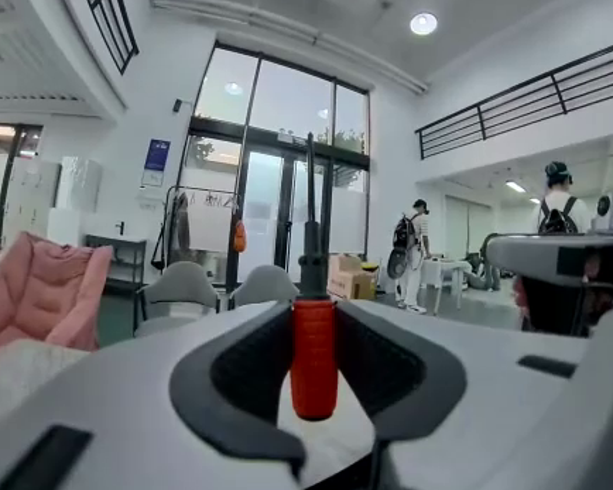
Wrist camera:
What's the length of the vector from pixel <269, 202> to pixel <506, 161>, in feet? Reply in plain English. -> I'd say 13.6 ft.
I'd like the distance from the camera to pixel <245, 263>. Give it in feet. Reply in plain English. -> 11.2 ft, roughly.
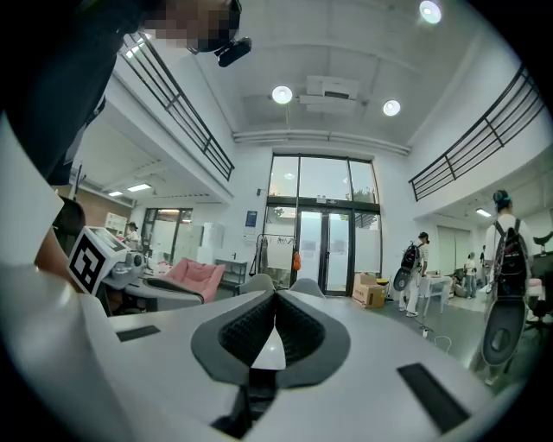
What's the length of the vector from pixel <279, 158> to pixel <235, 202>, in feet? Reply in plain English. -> I'd say 6.8 ft.
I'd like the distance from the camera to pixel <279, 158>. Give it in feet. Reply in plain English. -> 13.3 ft, roughly.
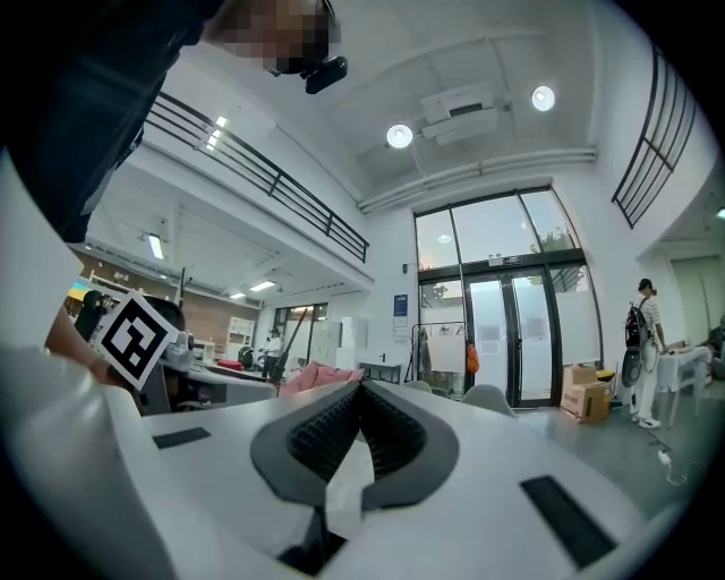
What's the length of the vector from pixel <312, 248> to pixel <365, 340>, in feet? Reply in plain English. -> I'd say 7.0 ft.
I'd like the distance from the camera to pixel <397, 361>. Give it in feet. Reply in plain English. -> 10.4 ft, roughly.
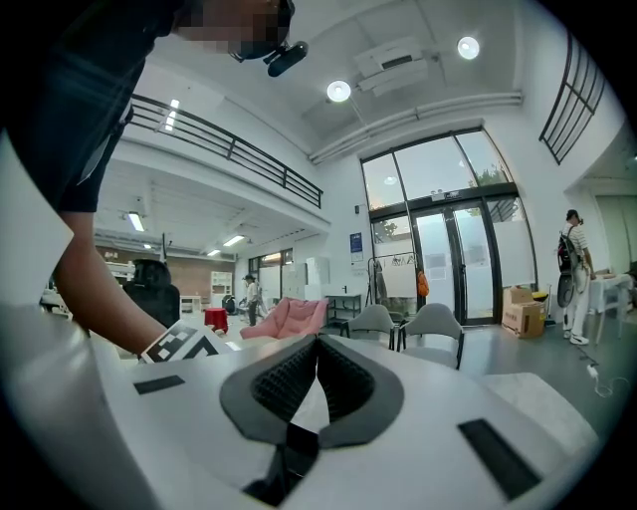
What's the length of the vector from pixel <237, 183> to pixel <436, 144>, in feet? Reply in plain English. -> I'd say 14.4 ft.
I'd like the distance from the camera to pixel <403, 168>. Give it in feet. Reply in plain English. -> 9.8 ft, roughly.
